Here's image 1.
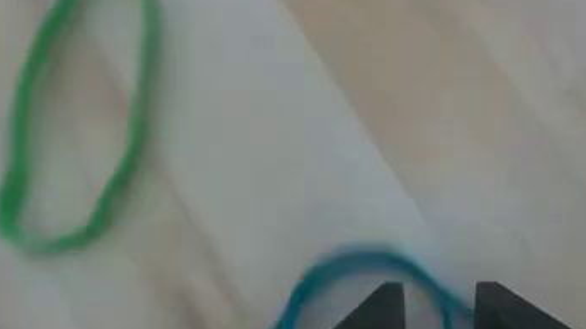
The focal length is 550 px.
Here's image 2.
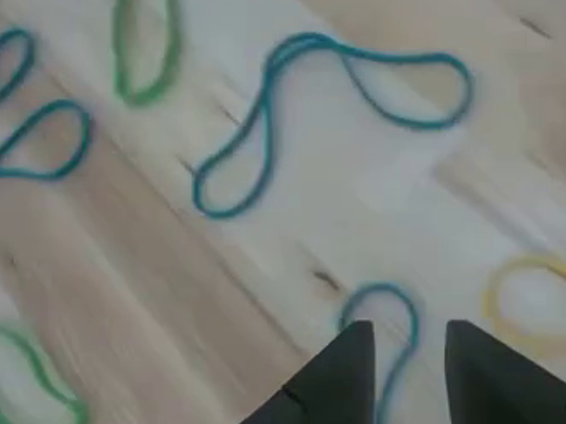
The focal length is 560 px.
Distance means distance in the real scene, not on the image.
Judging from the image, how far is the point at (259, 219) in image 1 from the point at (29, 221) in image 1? 5.3 cm
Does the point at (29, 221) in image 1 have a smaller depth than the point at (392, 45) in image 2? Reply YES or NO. YES
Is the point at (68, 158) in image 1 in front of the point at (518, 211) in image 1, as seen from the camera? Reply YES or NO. NO
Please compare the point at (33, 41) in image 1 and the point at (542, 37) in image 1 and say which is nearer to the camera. the point at (542, 37) in image 1
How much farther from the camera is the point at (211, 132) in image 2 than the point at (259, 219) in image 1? 11.0 cm
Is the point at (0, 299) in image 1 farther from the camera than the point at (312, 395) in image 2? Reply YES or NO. YES
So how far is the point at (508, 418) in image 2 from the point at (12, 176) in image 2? 25.6 cm
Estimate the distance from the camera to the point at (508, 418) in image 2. 6.7 cm
